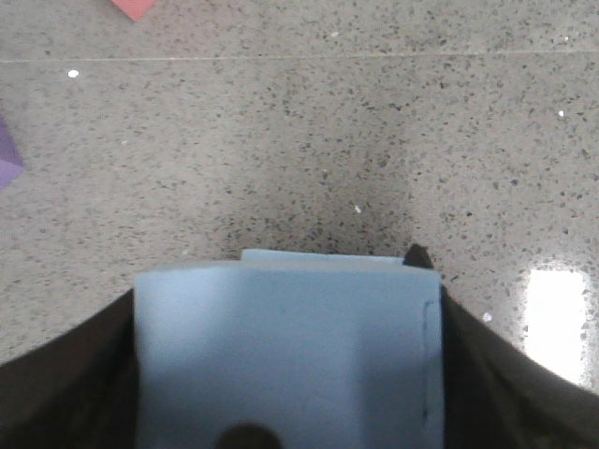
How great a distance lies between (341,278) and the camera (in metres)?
0.09

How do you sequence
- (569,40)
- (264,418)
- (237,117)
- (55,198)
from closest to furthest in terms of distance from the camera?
(264,418), (569,40), (237,117), (55,198)

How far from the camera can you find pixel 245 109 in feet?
0.81

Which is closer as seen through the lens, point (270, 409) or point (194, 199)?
point (270, 409)

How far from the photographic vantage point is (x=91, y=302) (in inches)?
9.73

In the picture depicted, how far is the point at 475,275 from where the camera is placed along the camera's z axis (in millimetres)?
196

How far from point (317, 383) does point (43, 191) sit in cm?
24.8

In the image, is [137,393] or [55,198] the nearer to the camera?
[137,393]

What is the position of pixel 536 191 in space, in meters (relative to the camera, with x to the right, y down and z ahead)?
(0.101, -0.005, 0.197)

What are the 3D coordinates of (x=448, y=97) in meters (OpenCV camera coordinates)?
(0.070, -0.050, 0.217)

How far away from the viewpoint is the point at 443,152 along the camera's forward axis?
21.2cm

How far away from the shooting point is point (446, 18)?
0.23 meters

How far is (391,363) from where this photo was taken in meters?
0.09

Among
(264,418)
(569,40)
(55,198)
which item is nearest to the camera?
(264,418)

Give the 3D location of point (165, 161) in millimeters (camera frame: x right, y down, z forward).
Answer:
(-75, -23, 255)

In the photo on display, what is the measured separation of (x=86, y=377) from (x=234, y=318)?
26 mm

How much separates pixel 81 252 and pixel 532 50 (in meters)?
0.25

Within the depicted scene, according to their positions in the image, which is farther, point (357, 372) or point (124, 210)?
point (124, 210)

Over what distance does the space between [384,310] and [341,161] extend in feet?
0.47

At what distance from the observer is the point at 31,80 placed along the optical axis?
297 millimetres

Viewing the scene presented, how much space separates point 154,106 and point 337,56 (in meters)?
0.11

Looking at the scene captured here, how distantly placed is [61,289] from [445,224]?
8.09 inches

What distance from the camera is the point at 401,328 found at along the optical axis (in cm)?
8.8
